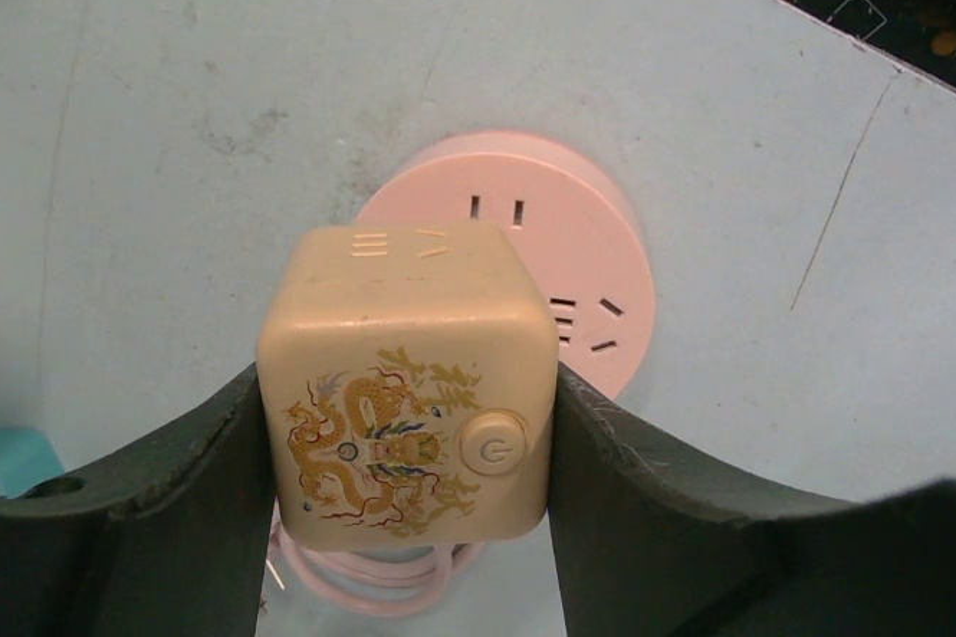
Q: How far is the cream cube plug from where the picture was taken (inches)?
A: 4.3in.
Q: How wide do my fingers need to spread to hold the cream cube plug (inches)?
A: 2.1in.
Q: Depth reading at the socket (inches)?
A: 6.9in.
